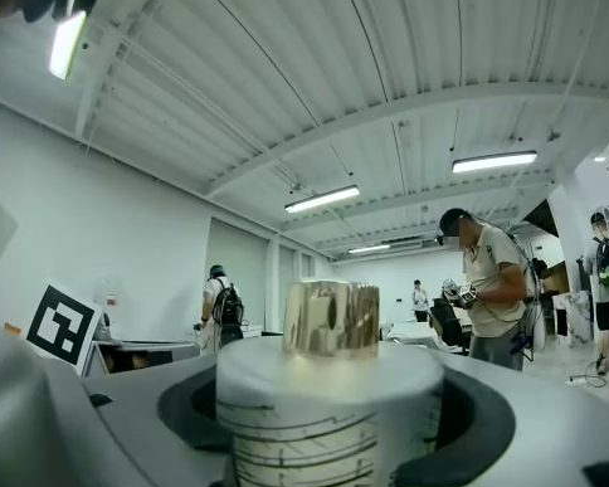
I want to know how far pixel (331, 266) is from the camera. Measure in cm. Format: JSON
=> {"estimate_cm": 586.3}
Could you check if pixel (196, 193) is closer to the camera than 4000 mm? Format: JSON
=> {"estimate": true}
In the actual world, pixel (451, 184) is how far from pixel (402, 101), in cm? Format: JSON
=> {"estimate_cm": 197.7}
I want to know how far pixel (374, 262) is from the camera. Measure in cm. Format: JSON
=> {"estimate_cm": 525.8}
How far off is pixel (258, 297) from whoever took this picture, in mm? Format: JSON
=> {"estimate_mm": 3795}
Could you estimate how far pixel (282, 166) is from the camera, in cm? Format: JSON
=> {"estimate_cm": 245.5}
